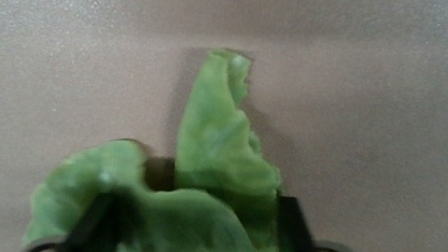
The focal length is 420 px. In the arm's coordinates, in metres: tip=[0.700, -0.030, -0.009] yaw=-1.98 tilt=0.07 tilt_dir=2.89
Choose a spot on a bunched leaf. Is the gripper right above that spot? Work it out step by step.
Bunched leaf: pixel (198, 183)
Where the gripper would land: (196, 227)
Gap right in the image ≈ 0.002 m
Gap up in the image ≈ 0.027 m
Image right, in the arm's axes = (cos(yaw), sin(yaw)) = (cos(-1.98), sin(-1.98)) = (-0.398, -0.917)
Image up, in the arm's axes = (-sin(yaw), cos(yaw)) = (0.917, -0.398)
Move = gap right × image right + gap up × image up = 0.002 × (-0.398, -0.917) + 0.027 × (0.917, -0.398) = (0.024, -0.013) m
Goal = tip + move = (0.700, -0.030) + (0.024, -0.013) = (0.724, -0.043) m
Distance to move = √(0.024² + (-0.013)²) = 0.027 m
Lined up (within 0.02 m)? 0.027 ≥ 0.02, so no
